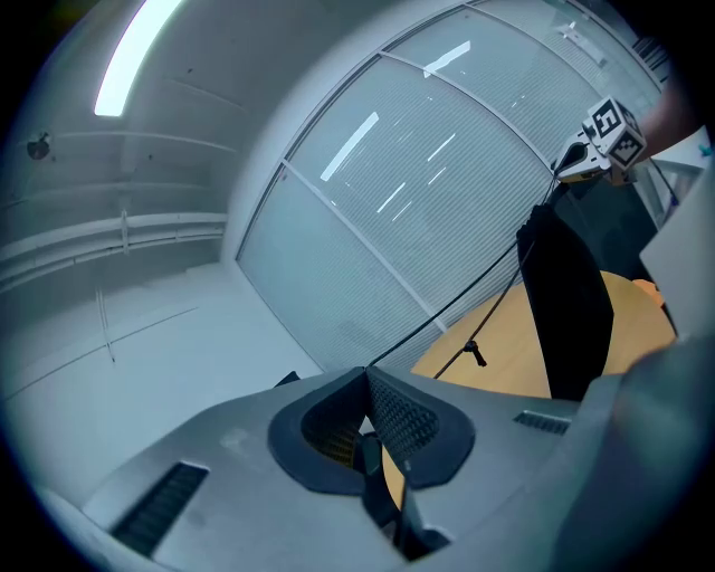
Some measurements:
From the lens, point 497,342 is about 0.518m away.
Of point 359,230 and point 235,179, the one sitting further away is point 235,179.
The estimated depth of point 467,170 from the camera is 0.702m.
